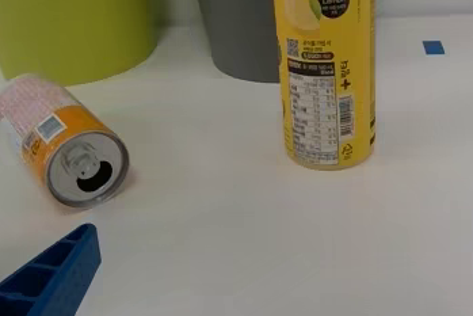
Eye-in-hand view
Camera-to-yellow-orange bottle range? 307 mm
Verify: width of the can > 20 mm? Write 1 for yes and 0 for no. 1
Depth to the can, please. 319 mm
